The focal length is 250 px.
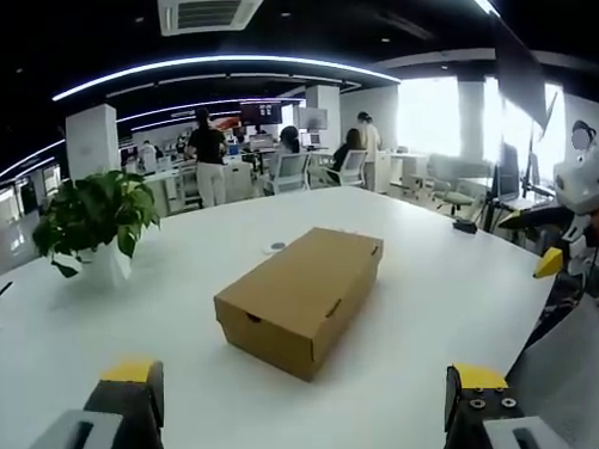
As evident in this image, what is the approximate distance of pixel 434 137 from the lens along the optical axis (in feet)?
13.862

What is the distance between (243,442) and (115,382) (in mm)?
225

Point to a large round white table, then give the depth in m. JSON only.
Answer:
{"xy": [209, 417], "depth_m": 0.228}

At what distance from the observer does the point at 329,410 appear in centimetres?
24.1

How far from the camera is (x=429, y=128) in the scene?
4.273m

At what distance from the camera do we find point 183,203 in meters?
2.958

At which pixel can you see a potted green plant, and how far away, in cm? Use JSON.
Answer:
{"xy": [97, 226], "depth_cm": 42.3}

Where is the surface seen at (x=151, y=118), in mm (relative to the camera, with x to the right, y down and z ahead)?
(-3815, -2840, 5305)

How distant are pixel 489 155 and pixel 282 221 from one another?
4.287m

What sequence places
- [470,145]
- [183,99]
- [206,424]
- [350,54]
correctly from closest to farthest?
1. [206,424]
2. [470,145]
3. [350,54]
4. [183,99]

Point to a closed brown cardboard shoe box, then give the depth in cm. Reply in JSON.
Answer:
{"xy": [298, 297], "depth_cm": 32.0}

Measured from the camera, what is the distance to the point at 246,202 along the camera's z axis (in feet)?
3.842

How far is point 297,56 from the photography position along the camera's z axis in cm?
376.1

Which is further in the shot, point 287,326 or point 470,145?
point 470,145

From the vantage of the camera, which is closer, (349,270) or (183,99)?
(349,270)

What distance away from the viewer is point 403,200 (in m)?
3.829

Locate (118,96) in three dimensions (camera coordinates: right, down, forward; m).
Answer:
(-3.909, -2.932, 3.915)

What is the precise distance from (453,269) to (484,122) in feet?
14.472

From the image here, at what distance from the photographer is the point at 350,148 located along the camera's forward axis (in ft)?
10.117

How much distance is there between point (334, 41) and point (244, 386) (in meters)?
4.884
